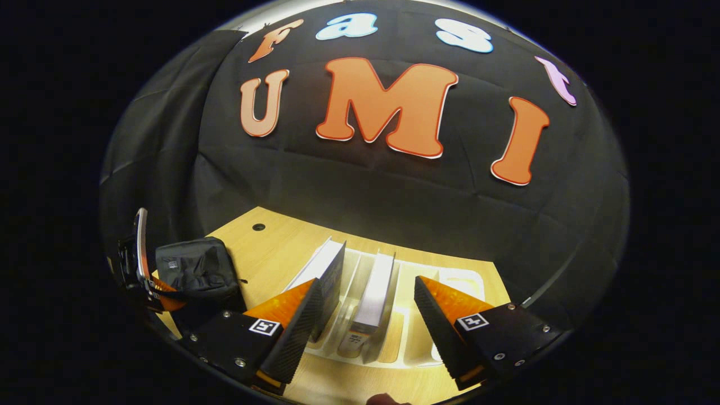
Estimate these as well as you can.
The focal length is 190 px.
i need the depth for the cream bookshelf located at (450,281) approx. 0.287 metres
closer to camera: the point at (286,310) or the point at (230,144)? the point at (286,310)
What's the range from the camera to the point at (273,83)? approx. 0.419 metres
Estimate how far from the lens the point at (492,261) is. approx. 0.549 metres
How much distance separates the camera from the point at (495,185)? approx. 0.400 metres
